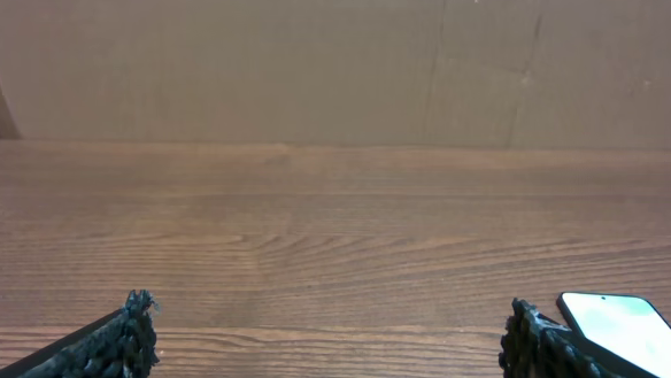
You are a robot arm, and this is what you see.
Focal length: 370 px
Q1. How far is the spot at (79,260) from where the picture was taken? Answer in a sentence.
A1. In this image, the depth of the spot at (79,260) is roughly 36.0 cm.

Q2. what is distance of the spot at (463,8) to the camera
Answer in a sentence.
A2. Along the camera's viewing axis, the spot at (463,8) is 53.3 cm out.

Q3. Which is the closer of the two, the spot at (77,231) or the spot at (46,309)? Answer in a sentence.
A3. Out of the spot at (77,231) and the spot at (46,309), closest to the camera is the spot at (46,309).

Q4. Looking at this photo, what's the depth of the spot at (365,253)? Answer in a sentence.
A4. The z-distance from the camera to the spot at (365,253) is 38.1 cm.

Q5. Is the spot at (16,199) or is the spot at (668,103) the farther one from the camera? Answer in a sentence.
A5. Comparing the spot at (668,103) and the spot at (16,199), the more distant object is the spot at (668,103).

